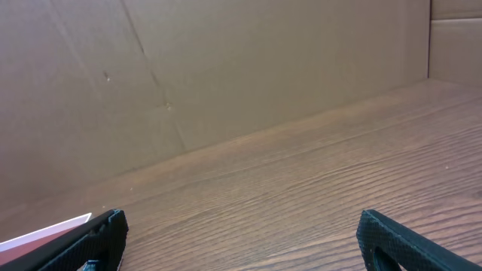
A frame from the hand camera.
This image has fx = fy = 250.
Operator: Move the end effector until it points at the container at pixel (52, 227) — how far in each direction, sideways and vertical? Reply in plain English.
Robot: To line the gripper up with the container at pixel (52, 227), it should move 0.261m left and 0.187m down.
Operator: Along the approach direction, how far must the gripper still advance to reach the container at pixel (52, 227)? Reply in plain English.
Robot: Only counting the approach direction, the container at pixel (52, 227) is forward of the fingertip plane by 0.179m.
